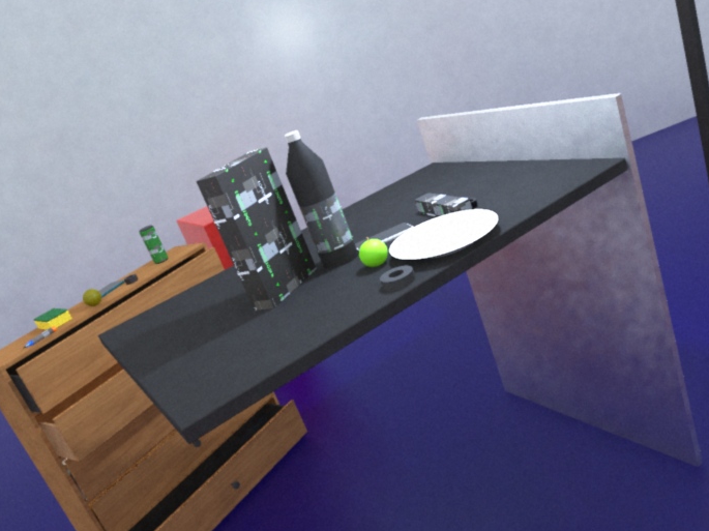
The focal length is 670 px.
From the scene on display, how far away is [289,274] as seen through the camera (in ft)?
4.877

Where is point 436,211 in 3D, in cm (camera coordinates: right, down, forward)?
(19.5, -12.9, 160.2)

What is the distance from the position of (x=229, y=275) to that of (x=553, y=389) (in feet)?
3.704

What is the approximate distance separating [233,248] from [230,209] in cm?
9.0

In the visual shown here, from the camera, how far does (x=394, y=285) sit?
1282 mm

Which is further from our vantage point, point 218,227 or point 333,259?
point 333,259

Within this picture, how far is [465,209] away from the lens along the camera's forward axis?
5.018 feet

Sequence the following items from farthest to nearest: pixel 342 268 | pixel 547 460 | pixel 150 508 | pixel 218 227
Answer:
pixel 150 508 > pixel 547 460 > pixel 342 268 > pixel 218 227

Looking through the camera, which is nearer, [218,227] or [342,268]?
[218,227]

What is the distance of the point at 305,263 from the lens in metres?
1.541

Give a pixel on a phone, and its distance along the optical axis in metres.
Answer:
[388,234], 1.594 metres

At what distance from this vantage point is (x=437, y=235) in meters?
1.477

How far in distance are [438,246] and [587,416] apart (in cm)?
103.2

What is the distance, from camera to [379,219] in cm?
176.6

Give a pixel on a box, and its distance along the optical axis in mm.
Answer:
(441,205), 1564 mm

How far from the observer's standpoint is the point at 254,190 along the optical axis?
4.672 feet

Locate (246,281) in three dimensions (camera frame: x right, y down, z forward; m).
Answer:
(-0.227, 0.033, 1.429)

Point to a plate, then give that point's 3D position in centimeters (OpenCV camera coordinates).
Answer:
(443, 235), at (19.4, -6.6, 146.2)

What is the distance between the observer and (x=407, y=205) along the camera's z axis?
70.81 inches

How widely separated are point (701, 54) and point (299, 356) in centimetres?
196.8
